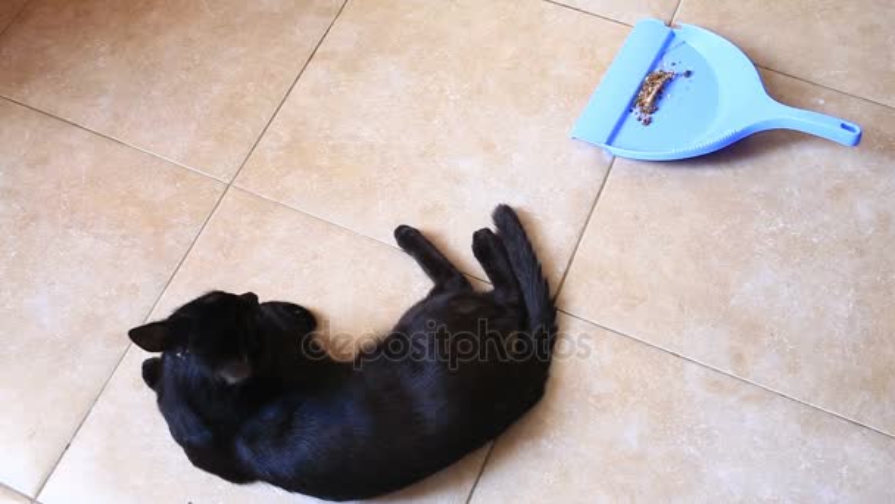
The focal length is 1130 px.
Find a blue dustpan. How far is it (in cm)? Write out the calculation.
Position in the image: (691, 99)
Edge pixels: (593, 93), (858, 128)
Span in the image = √((858 - 593)² + (128 - 93)²) = 267 px
Real span ≈ 31.0 cm
Distance = focal length · real span / span in the image = 1130 · 31.0 / 267 = 131.2 cm
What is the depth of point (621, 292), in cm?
126.2
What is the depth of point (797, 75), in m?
1.350
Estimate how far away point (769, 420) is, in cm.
119.9
